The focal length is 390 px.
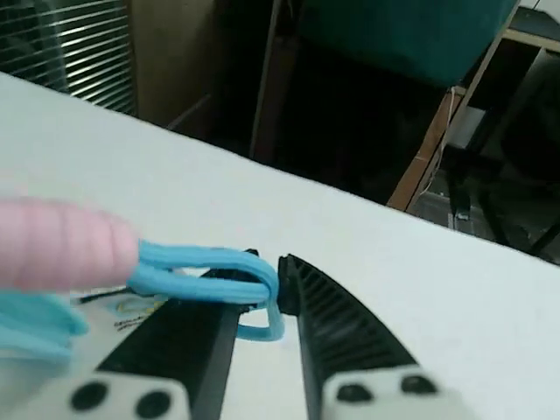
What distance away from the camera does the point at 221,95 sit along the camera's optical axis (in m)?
1.644

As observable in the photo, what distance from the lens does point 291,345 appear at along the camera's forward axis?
0.239 metres

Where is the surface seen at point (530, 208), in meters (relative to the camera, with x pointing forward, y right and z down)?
(2.121, 1.297, -0.009)

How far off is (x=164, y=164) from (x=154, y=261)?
269 millimetres

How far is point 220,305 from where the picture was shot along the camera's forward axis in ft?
0.372

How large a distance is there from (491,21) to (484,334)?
72.8 cm

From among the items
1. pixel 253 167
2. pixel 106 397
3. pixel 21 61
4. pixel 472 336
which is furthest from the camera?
pixel 21 61

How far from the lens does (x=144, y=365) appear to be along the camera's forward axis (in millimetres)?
85

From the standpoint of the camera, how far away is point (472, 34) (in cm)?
79.2

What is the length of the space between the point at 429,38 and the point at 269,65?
1.494ft

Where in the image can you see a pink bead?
(61, 246)

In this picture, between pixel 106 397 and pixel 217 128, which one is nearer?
pixel 106 397

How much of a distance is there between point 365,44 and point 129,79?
24.41 inches

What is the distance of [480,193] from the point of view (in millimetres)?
2162

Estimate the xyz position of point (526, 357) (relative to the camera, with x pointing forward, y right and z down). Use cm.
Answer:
(27.1, 16.3, 10.1)

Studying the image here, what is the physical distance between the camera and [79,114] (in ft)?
1.297

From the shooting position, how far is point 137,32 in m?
1.004

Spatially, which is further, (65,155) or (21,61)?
(21,61)
